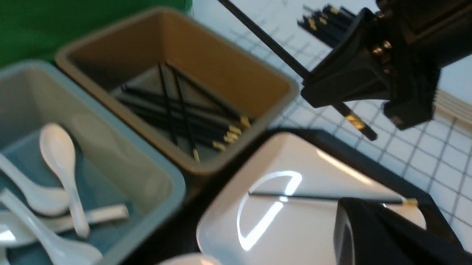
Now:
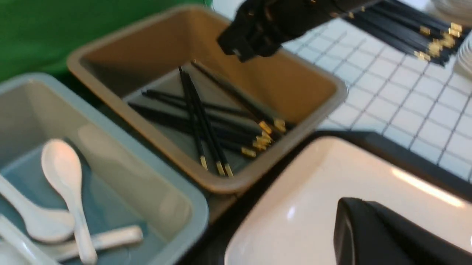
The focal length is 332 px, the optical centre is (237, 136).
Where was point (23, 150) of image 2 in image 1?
[23, 134]
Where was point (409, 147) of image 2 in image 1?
[355, 147]
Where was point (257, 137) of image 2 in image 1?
[228, 133]
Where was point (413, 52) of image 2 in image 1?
hidden
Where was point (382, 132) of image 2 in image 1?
[333, 133]
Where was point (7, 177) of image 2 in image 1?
[8, 157]
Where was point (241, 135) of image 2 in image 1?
[213, 130]
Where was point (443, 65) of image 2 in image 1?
hidden
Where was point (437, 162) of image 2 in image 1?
[378, 161]
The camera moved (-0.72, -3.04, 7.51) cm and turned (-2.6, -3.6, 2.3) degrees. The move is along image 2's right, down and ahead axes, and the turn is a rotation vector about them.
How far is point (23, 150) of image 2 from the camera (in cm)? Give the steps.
In image 1: (23, 134)
Lens distortion: small
With the camera's turn undone = (23, 134) rotated by (2.6, 3.6, -2.3) degrees = (51, 127)
Disparity in x = 51 - 23 = 28 px
Pixels from centre = 51 - 237 = -186 px
Depth = (focal length · move right - pixels from centre · move ahead) / disparity = (332 · (-0.72) - (-186) · 7.51) / 28 = (-239.04 - (-1396.86)) / 28 = 1157.82 / 28 = 41.4 cm
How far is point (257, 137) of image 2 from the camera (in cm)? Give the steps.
In image 1: (228, 133)
Lens distortion: small
With the camera's turn undone = (228, 133) rotated by (2.6, 3.6, -2.3) degrees = (248, 118)
Disparity in y = 118 - 137 = -19 px
Pixels from centre = 118 - 136 = -18 px
Depth = (focal length · move down - pixels from centre · move ahead) / disparity = (332 · (-3.04) - (-18) · 7.51) / (-19) = (-1009.28 - (-135.18)) / (-19) = -874.1 / (-19) = 46.0 cm
